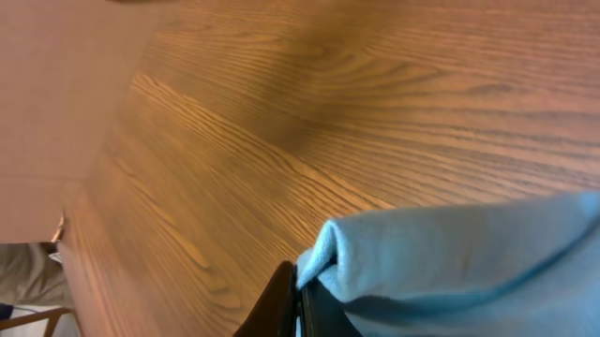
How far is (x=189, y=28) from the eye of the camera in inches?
21.19

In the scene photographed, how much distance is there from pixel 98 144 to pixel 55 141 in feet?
0.24

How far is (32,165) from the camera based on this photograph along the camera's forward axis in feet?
1.98

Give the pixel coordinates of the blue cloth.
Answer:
(450,253)

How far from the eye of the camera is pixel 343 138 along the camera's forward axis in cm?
29.3

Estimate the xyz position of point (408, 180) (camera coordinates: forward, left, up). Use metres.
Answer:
(0.247, -0.090, -0.011)

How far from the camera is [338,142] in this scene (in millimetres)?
295

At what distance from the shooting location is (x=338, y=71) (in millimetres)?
317

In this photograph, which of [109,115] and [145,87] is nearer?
[145,87]

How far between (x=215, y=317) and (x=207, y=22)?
1.462ft

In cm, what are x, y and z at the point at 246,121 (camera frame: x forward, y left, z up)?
(38.5, 6.5, 5.8)

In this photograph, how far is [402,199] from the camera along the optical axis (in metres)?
0.25

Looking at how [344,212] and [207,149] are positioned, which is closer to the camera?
[344,212]

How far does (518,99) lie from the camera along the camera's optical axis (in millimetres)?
215

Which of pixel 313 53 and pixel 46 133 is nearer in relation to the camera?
pixel 313 53

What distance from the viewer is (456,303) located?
0.19 meters

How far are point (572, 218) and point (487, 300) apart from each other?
7.1 centimetres

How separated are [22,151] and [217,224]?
500mm
